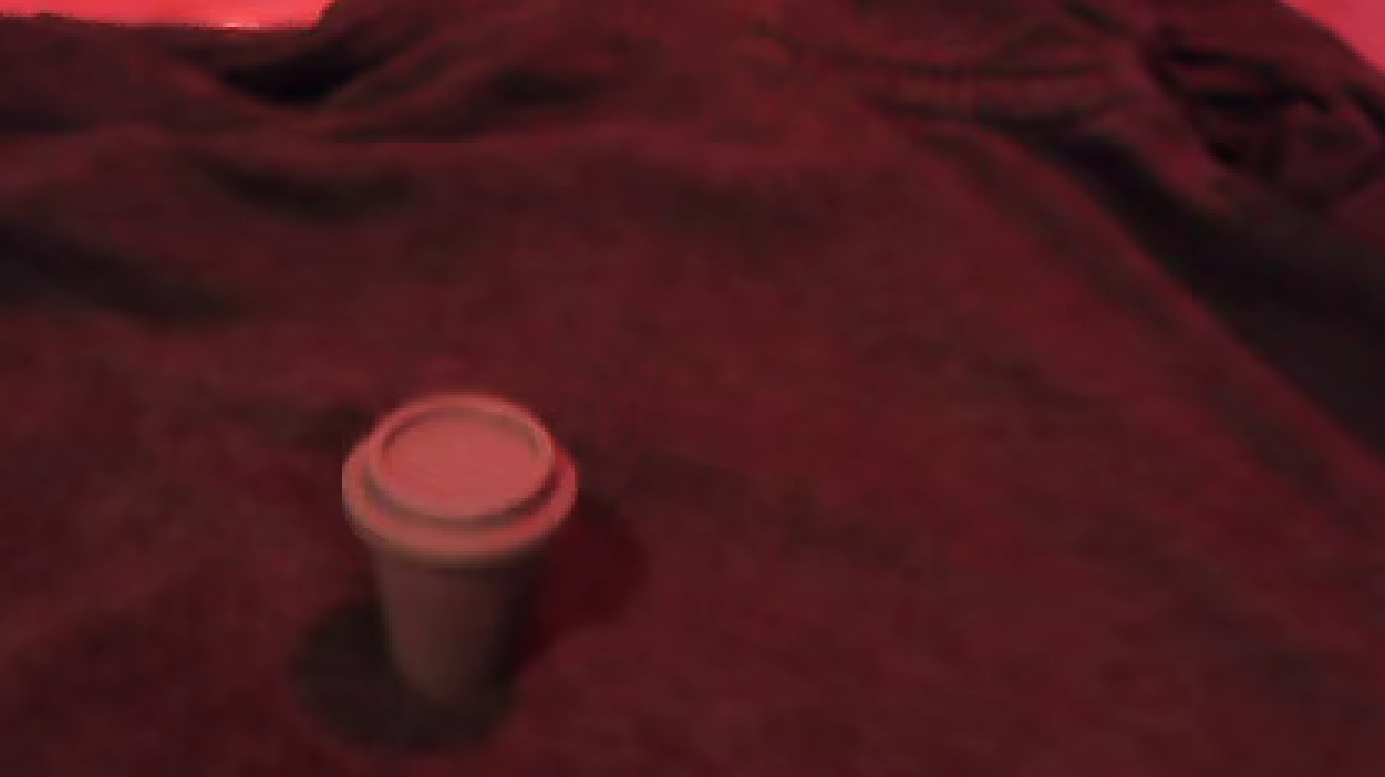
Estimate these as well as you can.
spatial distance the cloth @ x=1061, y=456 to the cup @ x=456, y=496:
13 centimeters
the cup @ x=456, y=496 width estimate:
3 centimeters
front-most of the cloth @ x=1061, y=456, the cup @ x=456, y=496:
The cup
